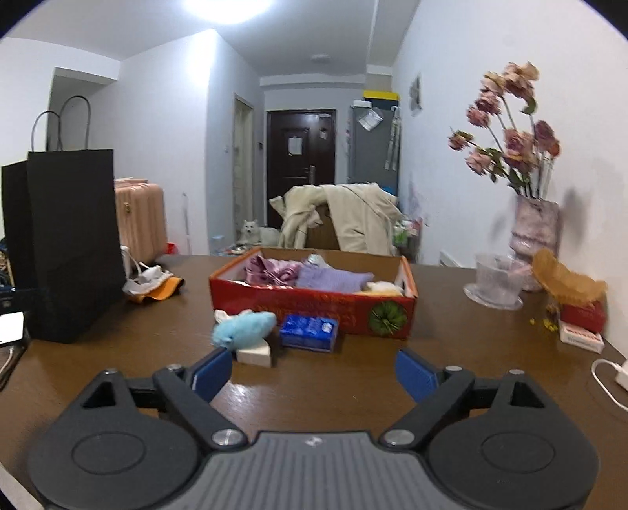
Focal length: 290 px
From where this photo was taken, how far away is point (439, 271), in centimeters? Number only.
73.7

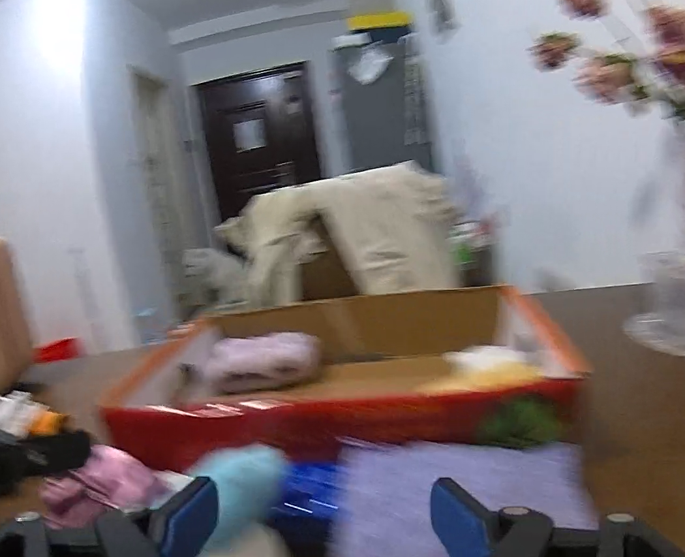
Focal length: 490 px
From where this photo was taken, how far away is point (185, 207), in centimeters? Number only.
408.8

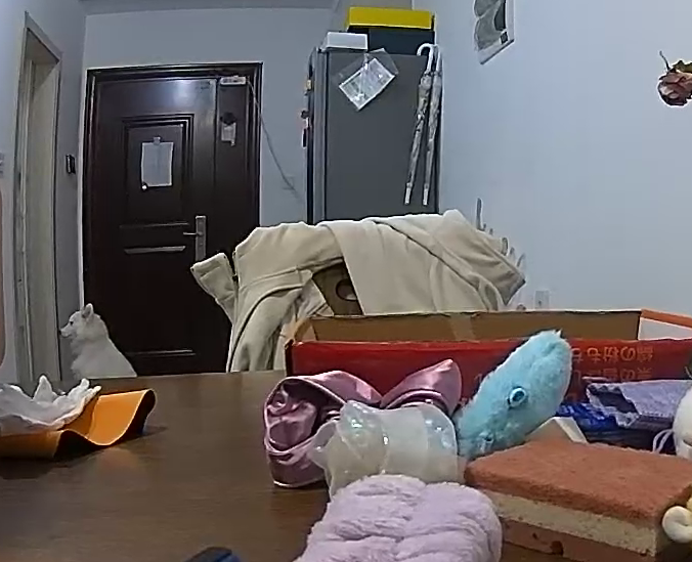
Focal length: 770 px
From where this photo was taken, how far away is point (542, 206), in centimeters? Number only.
215.8

